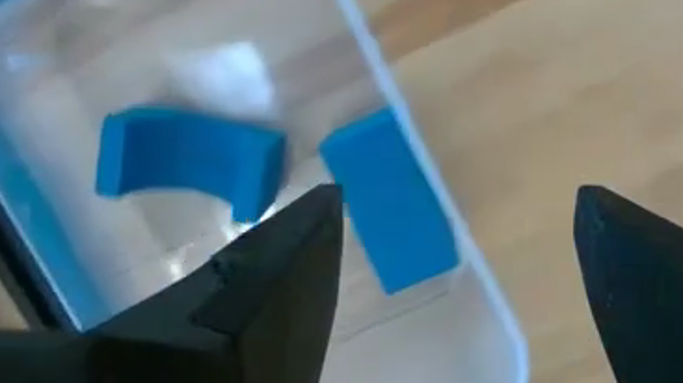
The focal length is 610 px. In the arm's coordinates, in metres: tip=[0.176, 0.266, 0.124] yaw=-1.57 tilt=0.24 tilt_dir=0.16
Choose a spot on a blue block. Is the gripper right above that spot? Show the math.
Blue block: at (395, 209)
Where the gripper would land: (453, 121)
Error right in the image ~ -0.021 m
Error up in the image ~ -0.028 m
Image right, in the arm's axes = (cos(yaw), sin(yaw)) = (cos(-1.57), sin(-1.57)) = (0.001, -1.000)
Image up, in the arm's axes = (-sin(yaw), cos(yaw)) = (1.000, 0.001)
Move = error right * image right + error up * image up = -0.021 * (0.001, -1.000) + (-0.028) * (1.000, 0.001) = (-0.028, 0.021) m
Target = tip + move = (0.176, 0.266) + (-0.028, 0.021) = (0.148, 0.287) m
Length of the move = sqrt((-0.028)**2 + 0.021**2) = 0.035 m
Lined up (within 0.02 m)? 0.035 >= 0.02, so no
